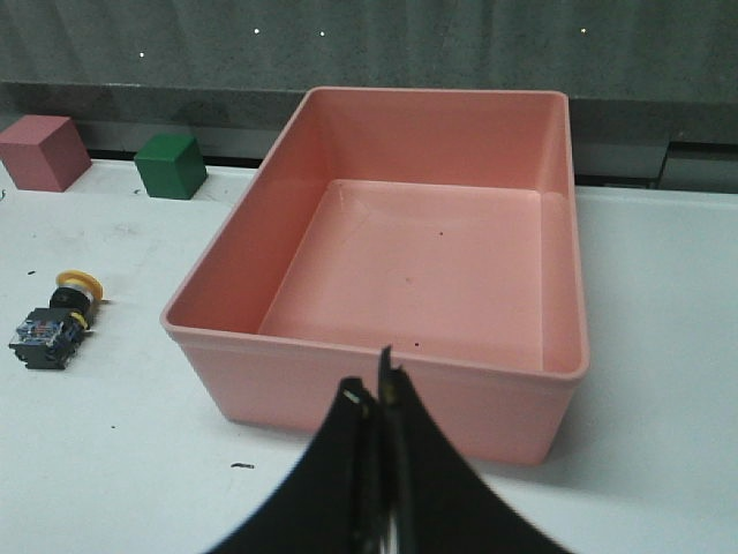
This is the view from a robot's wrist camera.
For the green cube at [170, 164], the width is 6.4 cm.
